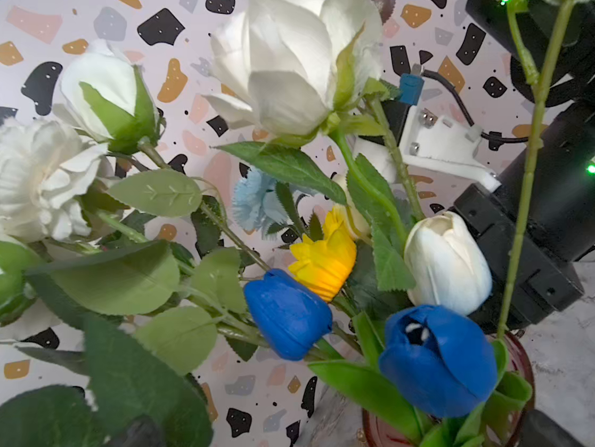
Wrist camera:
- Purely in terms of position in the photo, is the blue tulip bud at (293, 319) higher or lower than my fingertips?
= Higher
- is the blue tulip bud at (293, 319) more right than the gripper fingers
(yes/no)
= No
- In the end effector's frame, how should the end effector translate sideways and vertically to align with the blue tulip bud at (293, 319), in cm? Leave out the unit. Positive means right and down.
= [-2.3, 3.3]
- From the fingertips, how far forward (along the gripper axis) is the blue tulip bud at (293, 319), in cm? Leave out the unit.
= 8.0
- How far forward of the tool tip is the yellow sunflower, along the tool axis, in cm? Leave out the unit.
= 11.7
